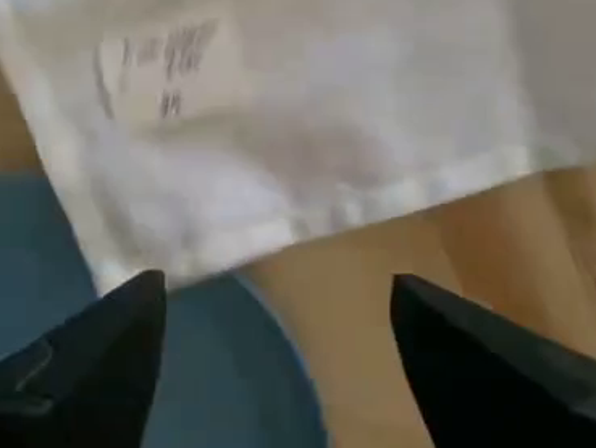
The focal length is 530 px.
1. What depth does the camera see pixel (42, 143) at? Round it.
21 centimetres
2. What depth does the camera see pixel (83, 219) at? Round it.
22 centimetres
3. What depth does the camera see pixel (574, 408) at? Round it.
6 centimetres
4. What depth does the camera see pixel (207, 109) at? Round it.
21 centimetres
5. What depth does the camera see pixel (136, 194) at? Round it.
22 centimetres
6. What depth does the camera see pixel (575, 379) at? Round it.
7 centimetres
